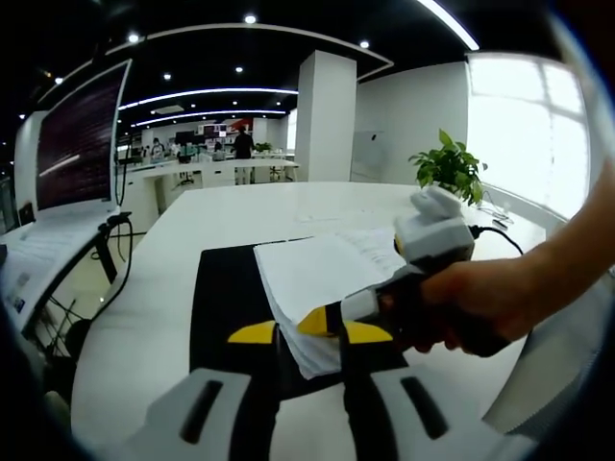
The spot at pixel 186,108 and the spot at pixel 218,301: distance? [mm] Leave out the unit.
7025

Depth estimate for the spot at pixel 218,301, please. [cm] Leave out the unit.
25.3

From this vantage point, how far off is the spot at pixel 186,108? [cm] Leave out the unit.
465.0

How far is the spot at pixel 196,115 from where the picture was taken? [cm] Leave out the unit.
504.7

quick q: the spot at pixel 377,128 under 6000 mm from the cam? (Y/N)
Y

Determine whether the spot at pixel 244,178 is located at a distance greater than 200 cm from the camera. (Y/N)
Y

